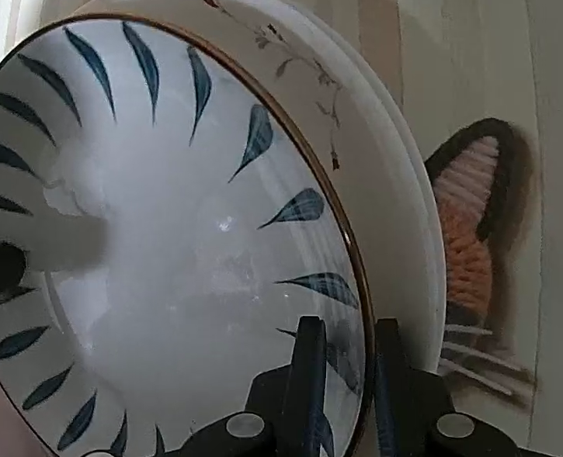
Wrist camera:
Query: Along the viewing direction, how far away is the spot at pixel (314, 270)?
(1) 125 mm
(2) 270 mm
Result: 1
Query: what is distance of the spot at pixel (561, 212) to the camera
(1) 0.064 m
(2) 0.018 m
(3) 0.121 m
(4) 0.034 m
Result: 3
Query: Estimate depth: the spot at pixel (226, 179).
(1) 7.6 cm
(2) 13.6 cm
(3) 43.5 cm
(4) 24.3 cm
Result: 2
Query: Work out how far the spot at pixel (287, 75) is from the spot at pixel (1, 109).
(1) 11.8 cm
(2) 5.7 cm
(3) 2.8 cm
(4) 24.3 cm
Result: 1
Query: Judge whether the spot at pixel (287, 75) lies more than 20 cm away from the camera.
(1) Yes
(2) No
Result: 2
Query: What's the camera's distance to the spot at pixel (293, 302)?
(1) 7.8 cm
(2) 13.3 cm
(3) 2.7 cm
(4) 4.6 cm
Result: 2
